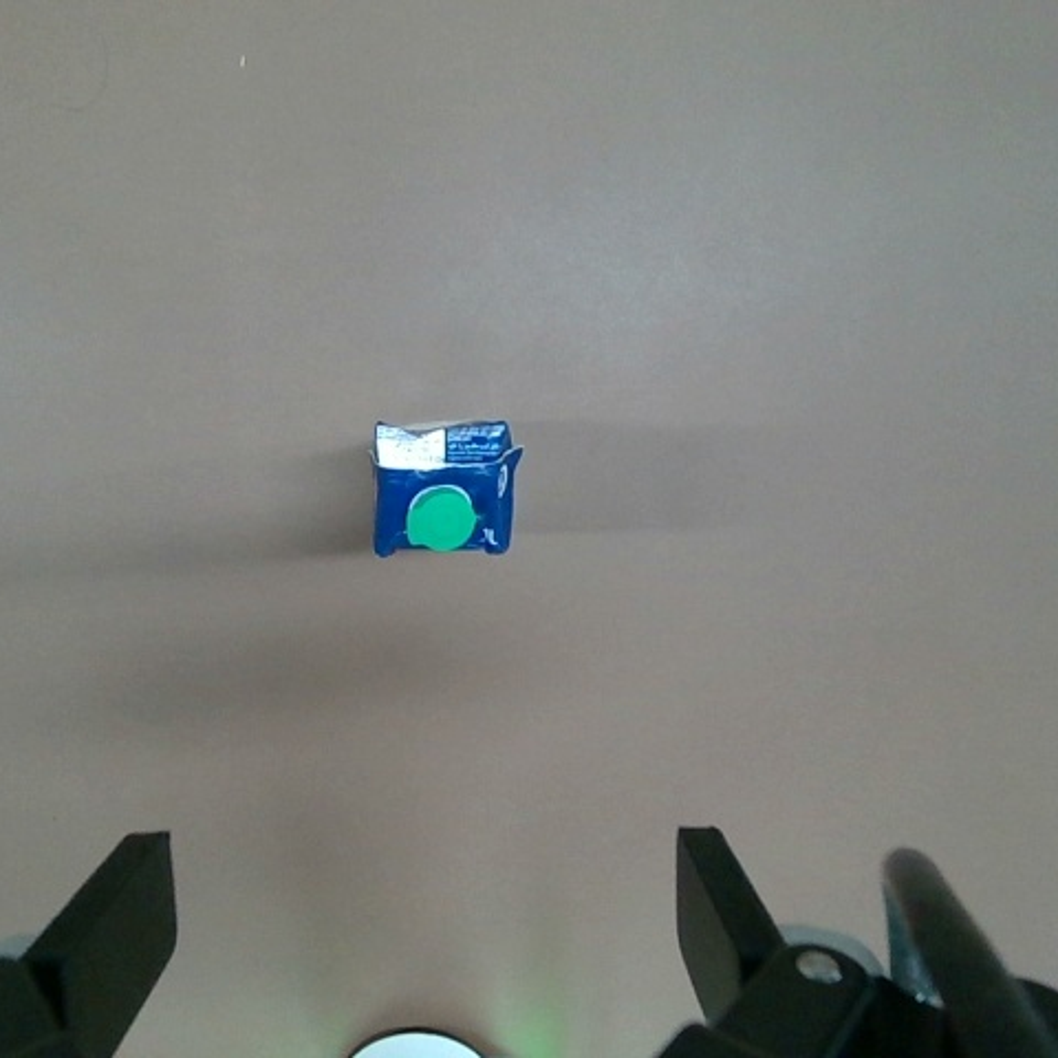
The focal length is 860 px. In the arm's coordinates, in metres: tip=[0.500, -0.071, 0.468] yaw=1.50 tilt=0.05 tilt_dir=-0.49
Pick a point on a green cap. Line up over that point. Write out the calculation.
Green cap: at (439, 512)
Spot straight below the gripper: (473, 510)
Offset right in the picture ≈ -0.012 m
Offset up in the picture ≈ 0.027 m
Picture right, in the arm's axes = (cos(yaw), sin(yaw)) = (cos(1.50), sin(1.50)) = (0.071, 0.997)
Picture up, in the arm's axes = (-sin(yaw), cos(yaw)) = (-0.997, 0.071)
Move = offset right · picture right + offset up · picture up = -0.012 · (0.071, 0.997) + 0.027 · (-0.997, 0.071) = (-0.028, -0.010) m
New position = tip + move = (0.500, -0.071) + (-0.028, -0.010) = (0.472, -0.081) m
Distance to move = √((-0.028)² + (-0.010)²) = 0.030 m
Already lined up (within 0.02 m)? 0.030 ≥ 0.02, so no
